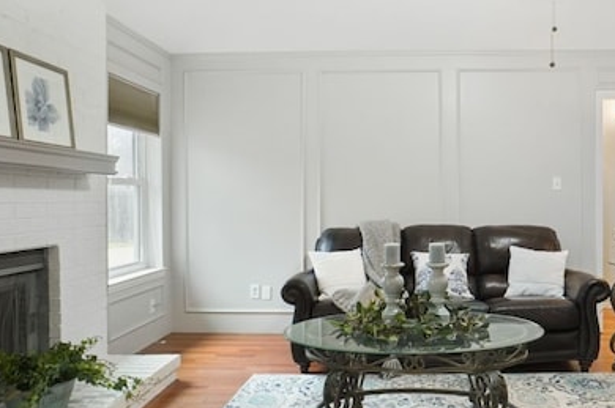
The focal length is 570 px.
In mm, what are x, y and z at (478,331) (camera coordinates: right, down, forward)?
(777, 581, 2530)

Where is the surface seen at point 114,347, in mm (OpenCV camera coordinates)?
(-1313, 993, 4189)

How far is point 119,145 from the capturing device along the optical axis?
4.68 m

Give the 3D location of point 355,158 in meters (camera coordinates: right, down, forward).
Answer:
(0.42, -0.39, 4.88)

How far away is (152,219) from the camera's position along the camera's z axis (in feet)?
16.2

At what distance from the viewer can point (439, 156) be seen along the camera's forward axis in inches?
188

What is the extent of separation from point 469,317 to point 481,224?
2.32 metres

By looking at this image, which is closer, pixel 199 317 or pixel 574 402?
pixel 574 402

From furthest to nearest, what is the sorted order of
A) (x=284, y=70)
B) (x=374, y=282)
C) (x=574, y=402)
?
1. (x=284, y=70)
2. (x=374, y=282)
3. (x=574, y=402)

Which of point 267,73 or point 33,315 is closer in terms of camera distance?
point 33,315

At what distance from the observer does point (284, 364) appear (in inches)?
159

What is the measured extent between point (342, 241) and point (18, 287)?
2.11 meters

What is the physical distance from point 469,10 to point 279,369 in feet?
9.94

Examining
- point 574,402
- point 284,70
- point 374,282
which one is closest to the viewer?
point 574,402

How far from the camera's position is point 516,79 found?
15.3 ft

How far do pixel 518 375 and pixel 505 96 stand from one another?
2.35 m

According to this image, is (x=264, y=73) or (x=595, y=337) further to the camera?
(x=264, y=73)

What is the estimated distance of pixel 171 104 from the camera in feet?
16.8

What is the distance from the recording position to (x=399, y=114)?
15.8 ft

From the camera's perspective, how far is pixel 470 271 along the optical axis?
4.26 m

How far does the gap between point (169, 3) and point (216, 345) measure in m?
2.56

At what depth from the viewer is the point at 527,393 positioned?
10.5ft

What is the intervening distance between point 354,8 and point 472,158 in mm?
1554
